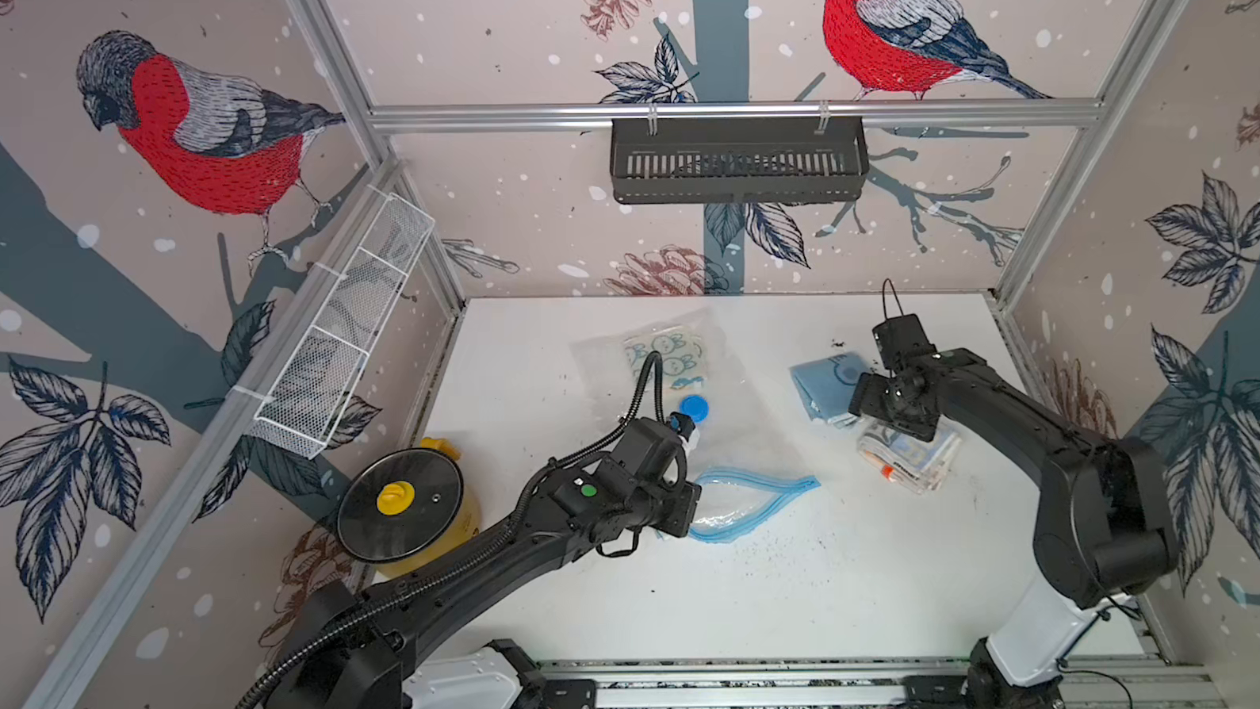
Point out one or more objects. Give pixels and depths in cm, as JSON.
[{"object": "black hanging wire basket", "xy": [653, 160], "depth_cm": 95.4}, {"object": "yellow pot black lid", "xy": [400, 501], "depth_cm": 79.0}]
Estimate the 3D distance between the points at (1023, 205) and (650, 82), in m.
0.73
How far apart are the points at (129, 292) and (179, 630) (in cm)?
36.6
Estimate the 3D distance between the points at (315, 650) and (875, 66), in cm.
100.5
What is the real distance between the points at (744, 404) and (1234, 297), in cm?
68.5
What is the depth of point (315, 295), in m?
0.76
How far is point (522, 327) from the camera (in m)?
1.21
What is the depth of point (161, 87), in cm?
61.6
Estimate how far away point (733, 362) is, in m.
1.11
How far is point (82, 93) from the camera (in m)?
0.54
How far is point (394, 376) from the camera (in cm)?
106.7
